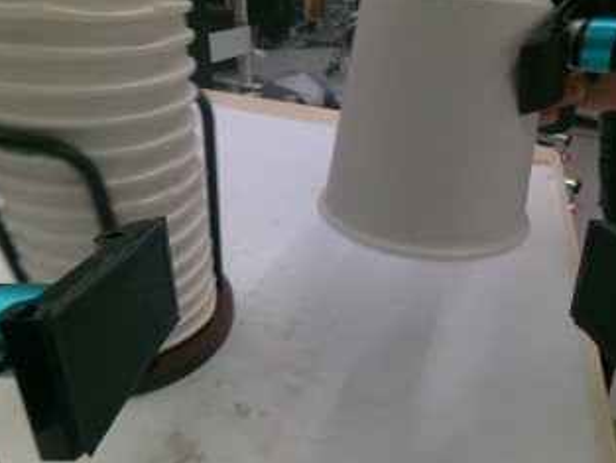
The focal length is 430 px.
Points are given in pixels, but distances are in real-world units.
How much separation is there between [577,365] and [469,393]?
2.79 inches

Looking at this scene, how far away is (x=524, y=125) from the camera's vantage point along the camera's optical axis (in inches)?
5.66

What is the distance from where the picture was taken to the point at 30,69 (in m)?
0.145

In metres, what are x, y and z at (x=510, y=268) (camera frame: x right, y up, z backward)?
(0.149, -0.028, -0.305)

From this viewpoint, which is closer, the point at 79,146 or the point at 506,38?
the point at 506,38

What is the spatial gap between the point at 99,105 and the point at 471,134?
0.424 feet

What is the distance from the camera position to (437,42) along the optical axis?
0.432 feet

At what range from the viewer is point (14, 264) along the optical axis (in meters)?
0.210

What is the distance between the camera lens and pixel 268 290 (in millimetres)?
283

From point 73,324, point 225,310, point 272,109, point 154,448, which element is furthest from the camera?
point 272,109

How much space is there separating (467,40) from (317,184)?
28.1 cm

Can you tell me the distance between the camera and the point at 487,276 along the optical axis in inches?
11.73

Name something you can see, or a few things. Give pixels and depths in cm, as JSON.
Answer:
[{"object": "cup", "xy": [433, 121], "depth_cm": 13.9}]

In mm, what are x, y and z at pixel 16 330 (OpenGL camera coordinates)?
(-38, -13, -57)

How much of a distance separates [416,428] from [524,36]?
17.3cm

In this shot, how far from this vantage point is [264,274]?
296 millimetres

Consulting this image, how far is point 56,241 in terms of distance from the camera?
7.10 inches

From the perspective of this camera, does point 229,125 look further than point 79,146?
Yes
